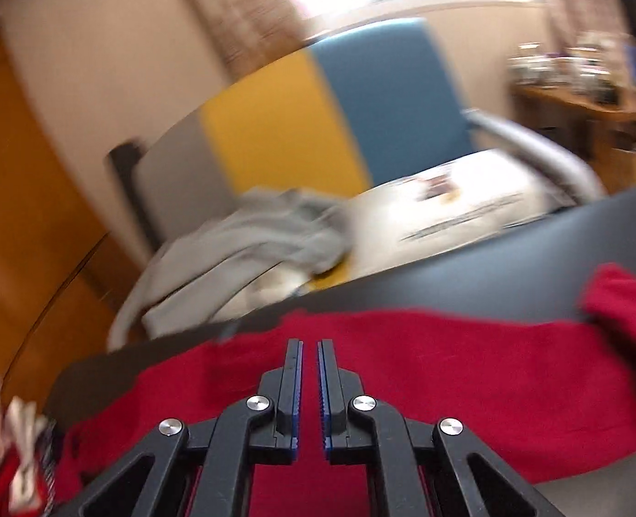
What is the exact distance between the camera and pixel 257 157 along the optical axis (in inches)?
30.89

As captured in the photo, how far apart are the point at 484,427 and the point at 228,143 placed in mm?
879

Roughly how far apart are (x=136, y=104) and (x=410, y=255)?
120.1 centimetres

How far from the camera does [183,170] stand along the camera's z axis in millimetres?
834

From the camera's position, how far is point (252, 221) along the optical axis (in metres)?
0.731

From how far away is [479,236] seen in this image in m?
0.504

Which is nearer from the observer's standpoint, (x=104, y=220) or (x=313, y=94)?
(x=313, y=94)

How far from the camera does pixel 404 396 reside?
0.212m

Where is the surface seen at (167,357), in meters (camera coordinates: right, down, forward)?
(-0.264, 0.172, 0.424)

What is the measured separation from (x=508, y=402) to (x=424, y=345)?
100mm

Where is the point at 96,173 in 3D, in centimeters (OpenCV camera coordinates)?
(-111.0, -44.8, 105.5)

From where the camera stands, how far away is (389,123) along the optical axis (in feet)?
2.327

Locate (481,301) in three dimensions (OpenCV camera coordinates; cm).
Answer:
(17.7, 4.4, 26.6)

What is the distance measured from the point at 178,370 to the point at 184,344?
0.302 ft

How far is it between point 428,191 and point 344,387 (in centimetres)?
58.2

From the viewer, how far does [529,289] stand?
24.4 centimetres

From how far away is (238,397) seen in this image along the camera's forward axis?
0.891ft

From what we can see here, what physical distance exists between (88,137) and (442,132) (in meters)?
1.499

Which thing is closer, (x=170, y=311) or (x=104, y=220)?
(x=170, y=311)

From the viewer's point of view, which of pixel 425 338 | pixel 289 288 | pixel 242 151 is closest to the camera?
pixel 425 338

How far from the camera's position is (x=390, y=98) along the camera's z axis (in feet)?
2.224

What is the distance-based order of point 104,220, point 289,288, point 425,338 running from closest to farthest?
point 425,338 < point 289,288 < point 104,220

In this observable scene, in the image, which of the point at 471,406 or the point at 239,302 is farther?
the point at 239,302
